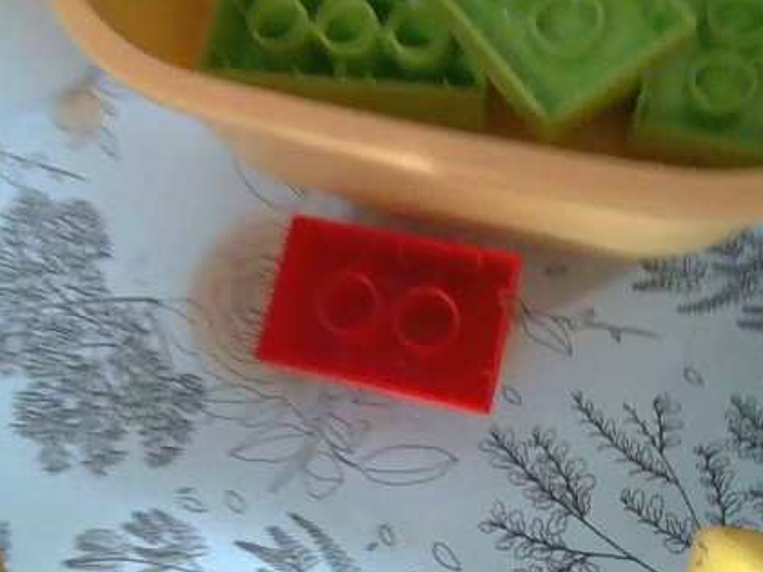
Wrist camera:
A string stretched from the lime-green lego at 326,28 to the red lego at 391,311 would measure 0.066 metres.
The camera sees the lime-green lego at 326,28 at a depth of 0.157 metres.
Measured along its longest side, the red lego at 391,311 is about 0.047 metres.
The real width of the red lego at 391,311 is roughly 0.031 metres.
